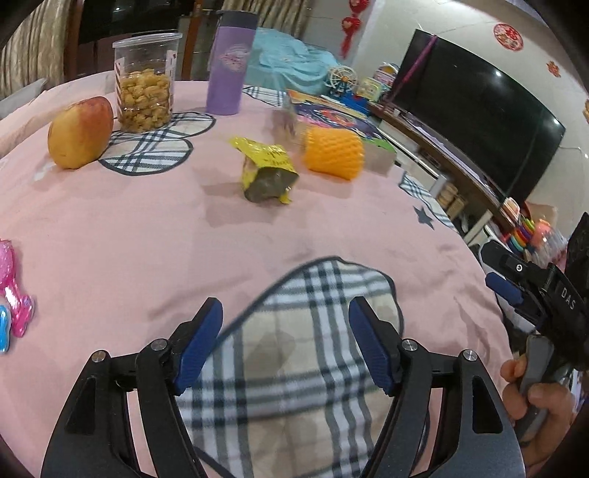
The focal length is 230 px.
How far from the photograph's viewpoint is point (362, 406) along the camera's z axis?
0.369 ft

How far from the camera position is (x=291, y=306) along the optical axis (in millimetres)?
150

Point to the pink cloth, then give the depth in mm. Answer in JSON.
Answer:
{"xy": [146, 228], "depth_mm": 155}

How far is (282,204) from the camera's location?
0.705 ft

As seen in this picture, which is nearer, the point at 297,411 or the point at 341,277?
the point at 297,411

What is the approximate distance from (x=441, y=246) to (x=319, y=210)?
185 millimetres

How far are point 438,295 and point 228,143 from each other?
1.014 feet

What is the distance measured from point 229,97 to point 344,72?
5.550 feet

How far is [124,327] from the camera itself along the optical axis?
0.347 ft

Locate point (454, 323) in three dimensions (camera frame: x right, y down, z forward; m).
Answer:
(0.176, 0.084, 0.174)

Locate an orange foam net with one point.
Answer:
[332, 152]

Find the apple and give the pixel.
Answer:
(78, 133)

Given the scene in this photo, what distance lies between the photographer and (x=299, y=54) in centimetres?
146.4

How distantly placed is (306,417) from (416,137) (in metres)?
1.520

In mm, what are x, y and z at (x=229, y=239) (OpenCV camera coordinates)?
(-42, -2, 172)

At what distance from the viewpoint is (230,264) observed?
15.8 centimetres

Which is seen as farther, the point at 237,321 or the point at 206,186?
the point at 206,186

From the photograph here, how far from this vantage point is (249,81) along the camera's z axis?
1482 mm

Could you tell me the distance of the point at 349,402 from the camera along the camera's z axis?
11.3 centimetres

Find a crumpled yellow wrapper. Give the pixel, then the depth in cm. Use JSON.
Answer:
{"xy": [266, 171], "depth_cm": 18.3}
